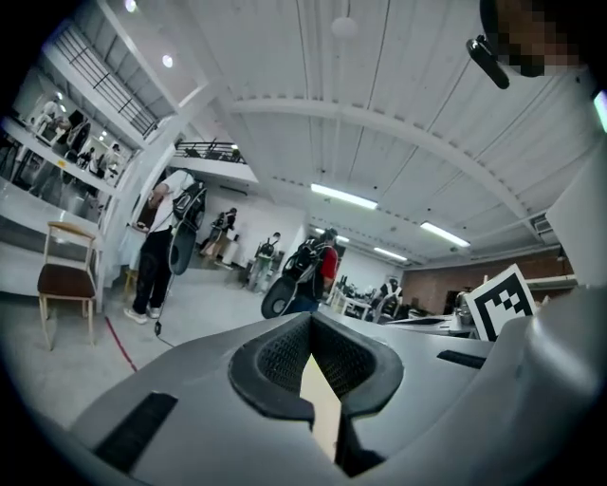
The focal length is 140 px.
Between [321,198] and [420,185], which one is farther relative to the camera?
[321,198]

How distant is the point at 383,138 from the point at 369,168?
0.62m

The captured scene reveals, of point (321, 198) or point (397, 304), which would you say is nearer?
point (397, 304)

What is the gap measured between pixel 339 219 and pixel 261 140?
10.444ft

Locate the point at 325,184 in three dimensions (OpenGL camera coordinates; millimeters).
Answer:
(377, 1233, -2993)

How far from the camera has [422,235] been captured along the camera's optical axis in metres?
3.24

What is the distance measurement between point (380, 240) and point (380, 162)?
3513 millimetres

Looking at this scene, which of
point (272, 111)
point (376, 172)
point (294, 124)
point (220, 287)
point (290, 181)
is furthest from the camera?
point (290, 181)

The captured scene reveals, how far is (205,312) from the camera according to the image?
1.60m

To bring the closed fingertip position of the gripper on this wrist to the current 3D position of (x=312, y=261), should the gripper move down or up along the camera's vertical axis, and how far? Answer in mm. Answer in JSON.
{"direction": "down", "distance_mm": 149}

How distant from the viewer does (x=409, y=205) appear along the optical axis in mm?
2472

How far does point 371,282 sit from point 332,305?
68.93 inches

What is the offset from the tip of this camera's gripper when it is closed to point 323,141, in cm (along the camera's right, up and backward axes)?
(22.6, 156.6, -181.6)

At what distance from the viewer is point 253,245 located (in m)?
4.38

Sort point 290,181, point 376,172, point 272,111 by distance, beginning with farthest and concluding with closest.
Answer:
point 290,181 > point 376,172 > point 272,111

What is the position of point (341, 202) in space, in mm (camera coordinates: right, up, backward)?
(832, 961, -3459)

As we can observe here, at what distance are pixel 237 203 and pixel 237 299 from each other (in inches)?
131.28

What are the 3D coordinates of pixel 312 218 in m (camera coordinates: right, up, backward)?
(0.151, 0.839, -5.317)

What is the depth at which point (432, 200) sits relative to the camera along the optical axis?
2031 millimetres

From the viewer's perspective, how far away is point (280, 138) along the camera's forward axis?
6.914 feet

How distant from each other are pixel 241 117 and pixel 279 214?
9.957 ft

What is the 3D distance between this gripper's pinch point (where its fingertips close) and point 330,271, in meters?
1.33

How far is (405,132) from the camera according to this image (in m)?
1.13

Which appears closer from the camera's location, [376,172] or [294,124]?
[294,124]

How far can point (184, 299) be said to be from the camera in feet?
5.25

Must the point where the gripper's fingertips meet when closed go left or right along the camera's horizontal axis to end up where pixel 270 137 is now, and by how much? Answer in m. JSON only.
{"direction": "left", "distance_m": 0.665}

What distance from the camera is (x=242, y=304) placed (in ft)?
8.17
